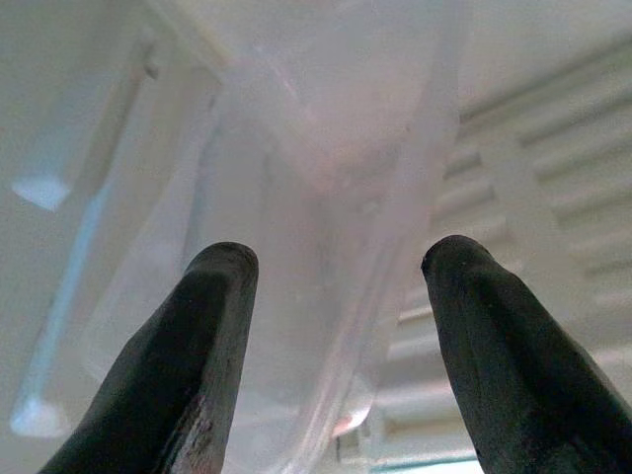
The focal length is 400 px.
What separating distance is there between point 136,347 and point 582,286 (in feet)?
0.820

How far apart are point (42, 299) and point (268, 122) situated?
0.216 meters

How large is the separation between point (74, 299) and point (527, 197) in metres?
0.272

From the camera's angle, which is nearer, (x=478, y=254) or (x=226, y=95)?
(x=478, y=254)

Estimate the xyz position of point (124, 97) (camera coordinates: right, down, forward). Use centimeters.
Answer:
(-10.5, -7.6, 22.0)

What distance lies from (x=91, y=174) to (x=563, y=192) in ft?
0.910

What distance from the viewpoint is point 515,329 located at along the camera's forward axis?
6.4cm

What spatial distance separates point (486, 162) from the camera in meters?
0.299

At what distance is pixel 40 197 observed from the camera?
0.546ft

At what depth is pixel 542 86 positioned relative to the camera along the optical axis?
30.0 centimetres

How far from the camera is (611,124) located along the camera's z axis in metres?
0.260

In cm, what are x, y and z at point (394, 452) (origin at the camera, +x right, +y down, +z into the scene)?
(5.0, 13.8, 25.2)

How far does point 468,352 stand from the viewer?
0.076m

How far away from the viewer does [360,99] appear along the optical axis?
0.323 metres

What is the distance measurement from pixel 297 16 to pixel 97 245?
0.193 m

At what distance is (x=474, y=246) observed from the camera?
9.1 cm

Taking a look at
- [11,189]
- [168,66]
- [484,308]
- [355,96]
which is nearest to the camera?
[484,308]

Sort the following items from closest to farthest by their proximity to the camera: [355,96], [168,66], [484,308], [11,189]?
[484,308], [11,189], [168,66], [355,96]

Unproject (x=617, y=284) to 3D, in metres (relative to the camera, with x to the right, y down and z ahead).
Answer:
(0.170, 0.028, 0.222)

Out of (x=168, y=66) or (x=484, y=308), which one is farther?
(x=168, y=66)

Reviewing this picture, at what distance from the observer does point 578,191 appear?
25.5 cm

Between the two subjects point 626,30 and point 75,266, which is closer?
point 75,266

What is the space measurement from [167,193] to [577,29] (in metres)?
0.292
